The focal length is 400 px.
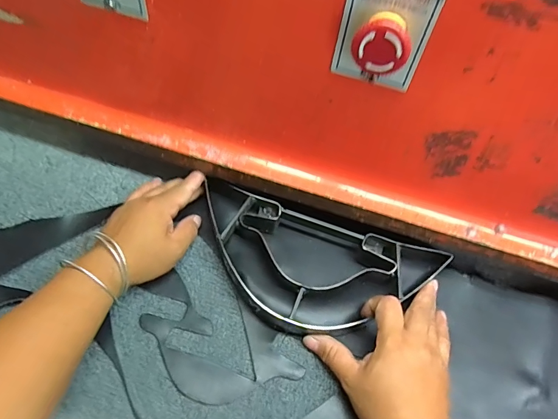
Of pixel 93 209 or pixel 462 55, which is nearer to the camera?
pixel 462 55

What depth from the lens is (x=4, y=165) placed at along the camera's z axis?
1.517 feet

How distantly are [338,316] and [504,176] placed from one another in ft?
0.644

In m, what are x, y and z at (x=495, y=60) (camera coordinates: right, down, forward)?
(0.146, -0.100, 0.270)

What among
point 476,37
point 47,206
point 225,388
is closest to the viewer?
point 476,37

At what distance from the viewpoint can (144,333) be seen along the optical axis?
378 mm

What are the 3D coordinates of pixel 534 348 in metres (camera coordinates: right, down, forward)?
(0.257, 0.140, 0.403)

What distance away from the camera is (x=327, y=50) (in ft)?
0.986

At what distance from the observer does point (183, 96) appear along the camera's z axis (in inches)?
15.49

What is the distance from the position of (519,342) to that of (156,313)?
0.364m

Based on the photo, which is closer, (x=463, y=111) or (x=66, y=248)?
(x=463, y=111)

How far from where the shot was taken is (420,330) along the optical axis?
0.361 meters

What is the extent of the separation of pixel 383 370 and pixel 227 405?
0.458 ft

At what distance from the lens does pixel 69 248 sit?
0.417 meters

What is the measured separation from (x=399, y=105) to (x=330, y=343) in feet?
0.714

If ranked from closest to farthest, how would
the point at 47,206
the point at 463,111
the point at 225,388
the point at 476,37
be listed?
the point at 476,37 < the point at 463,111 < the point at 225,388 < the point at 47,206

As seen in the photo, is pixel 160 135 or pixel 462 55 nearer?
pixel 462 55

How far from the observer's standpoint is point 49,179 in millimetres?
459

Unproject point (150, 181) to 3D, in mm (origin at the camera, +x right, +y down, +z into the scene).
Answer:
(-147, -33, 460)

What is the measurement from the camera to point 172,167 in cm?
44.2

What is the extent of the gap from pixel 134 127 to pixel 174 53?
0.108m

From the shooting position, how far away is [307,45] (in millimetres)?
303

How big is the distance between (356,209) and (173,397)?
245mm
